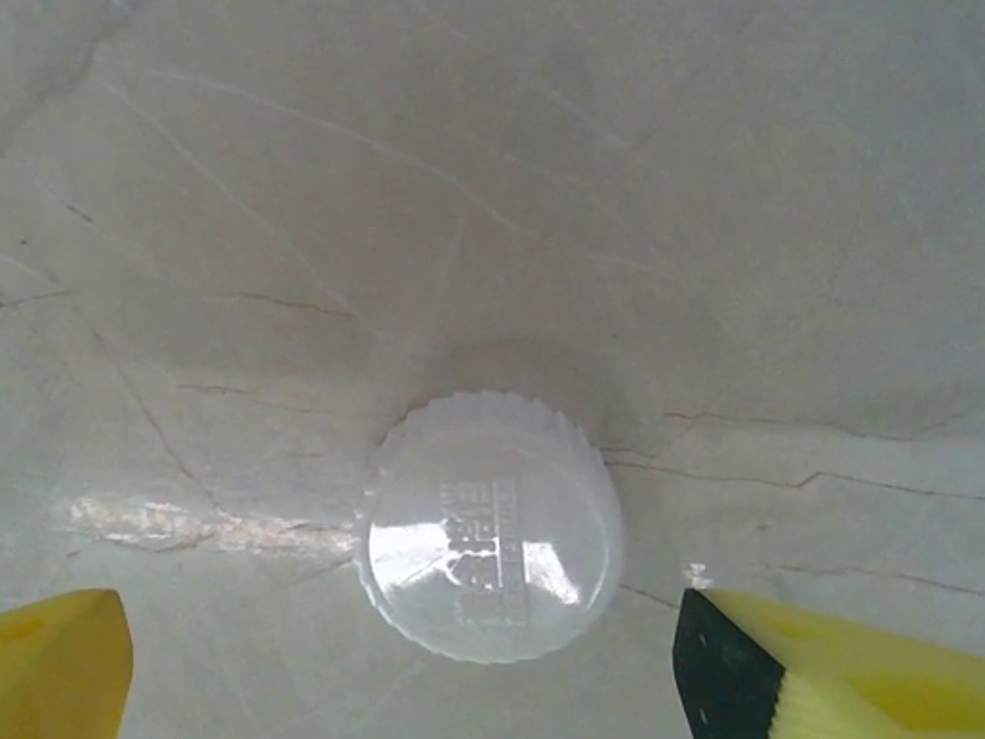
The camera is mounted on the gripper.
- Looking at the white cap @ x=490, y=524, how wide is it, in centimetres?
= 3.9
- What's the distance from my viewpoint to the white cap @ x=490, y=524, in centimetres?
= 11.2
